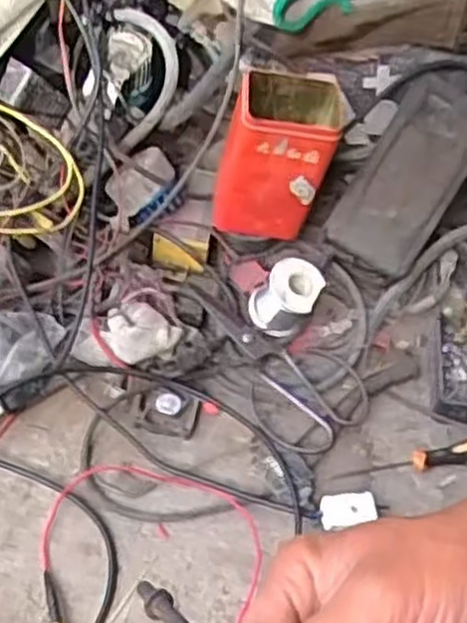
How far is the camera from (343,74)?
0.85 m

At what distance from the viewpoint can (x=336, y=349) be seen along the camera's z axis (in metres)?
0.77

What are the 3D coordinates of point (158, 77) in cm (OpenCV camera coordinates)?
(-7.5, -22.7, 80.9)

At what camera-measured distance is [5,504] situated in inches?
24.27

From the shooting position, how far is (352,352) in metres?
0.75

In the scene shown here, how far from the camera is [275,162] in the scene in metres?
0.74

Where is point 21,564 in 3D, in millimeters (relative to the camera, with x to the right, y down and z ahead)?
(-162, 194, 583)

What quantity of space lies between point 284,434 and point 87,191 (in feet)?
0.96

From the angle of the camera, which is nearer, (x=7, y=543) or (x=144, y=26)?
(x=7, y=543)

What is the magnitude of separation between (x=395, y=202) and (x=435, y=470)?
10.28 inches

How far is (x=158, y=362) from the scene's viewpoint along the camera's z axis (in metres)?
0.71

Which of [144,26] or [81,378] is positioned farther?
[144,26]

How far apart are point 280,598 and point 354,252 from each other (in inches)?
20.09

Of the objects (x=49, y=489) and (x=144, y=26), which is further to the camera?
(x=144, y=26)

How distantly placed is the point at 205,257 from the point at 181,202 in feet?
0.21

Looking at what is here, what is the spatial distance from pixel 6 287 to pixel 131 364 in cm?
13.1

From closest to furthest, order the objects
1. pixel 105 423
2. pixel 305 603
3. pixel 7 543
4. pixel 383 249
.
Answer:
pixel 305 603
pixel 7 543
pixel 105 423
pixel 383 249

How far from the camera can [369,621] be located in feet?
0.92

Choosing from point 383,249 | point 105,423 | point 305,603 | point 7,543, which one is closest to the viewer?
point 305,603

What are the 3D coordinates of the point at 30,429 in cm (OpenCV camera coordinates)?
(-17.5, 10.1, 66.5)

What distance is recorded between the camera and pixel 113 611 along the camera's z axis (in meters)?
0.57

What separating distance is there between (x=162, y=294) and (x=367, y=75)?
0.32 metres

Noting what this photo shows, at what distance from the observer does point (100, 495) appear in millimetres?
631
